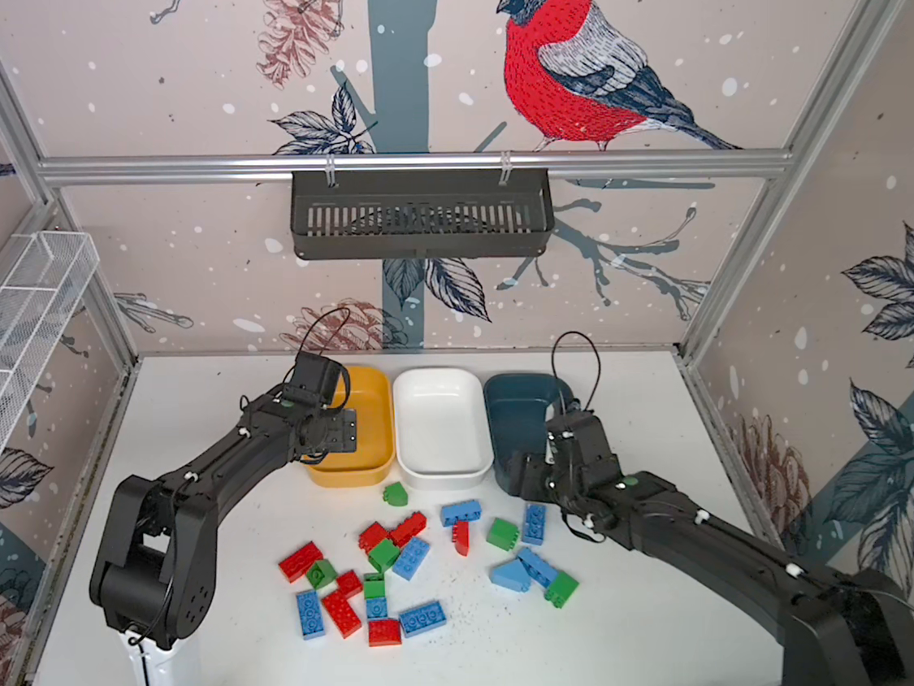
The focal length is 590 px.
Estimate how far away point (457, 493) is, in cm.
102.3
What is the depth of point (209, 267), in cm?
112.2
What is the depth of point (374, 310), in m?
1.21
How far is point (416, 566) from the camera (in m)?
0.93
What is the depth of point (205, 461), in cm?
57.9
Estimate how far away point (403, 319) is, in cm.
122.6
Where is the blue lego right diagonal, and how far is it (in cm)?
(541, 569), 90.3 cm
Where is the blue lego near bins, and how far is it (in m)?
(452, 514), 0.971 m
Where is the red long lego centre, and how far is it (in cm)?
(415, 524), 95.2 cm
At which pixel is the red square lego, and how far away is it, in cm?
(374, 534), 95.3 cm
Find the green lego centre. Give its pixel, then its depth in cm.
(384, 555), 91.7 cm
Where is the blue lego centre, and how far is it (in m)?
(409, 563), 0.926 m
